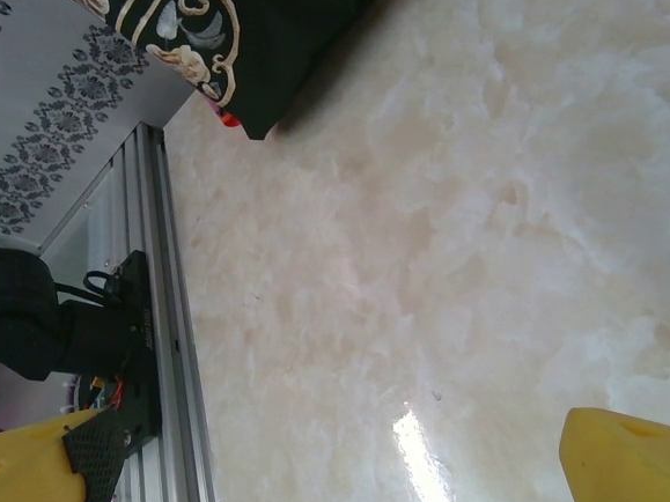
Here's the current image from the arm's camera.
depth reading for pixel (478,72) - 27.6 cm
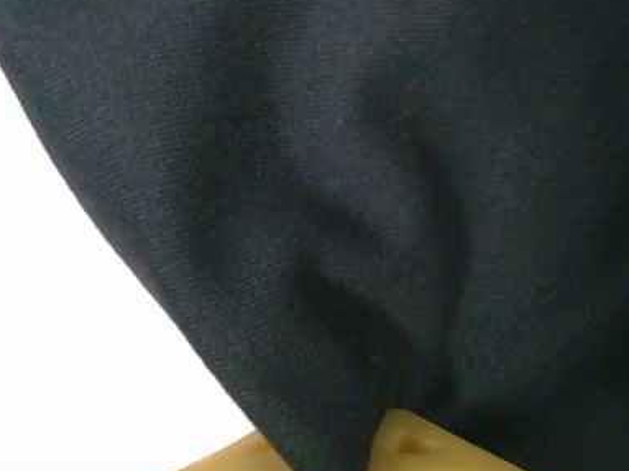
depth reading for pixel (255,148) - 7.2 cm
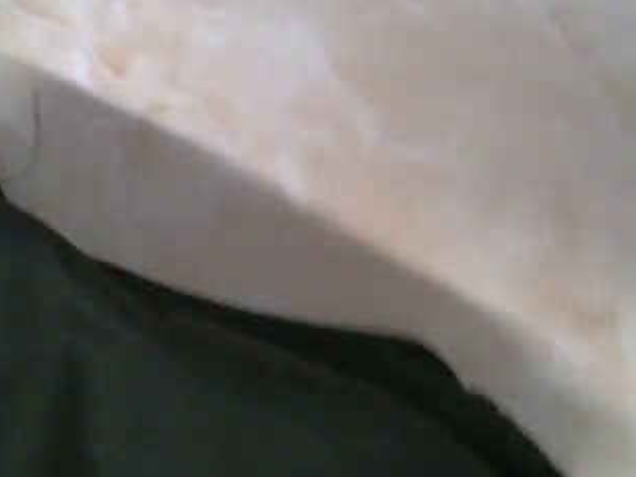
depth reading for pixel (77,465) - 18.0 cm
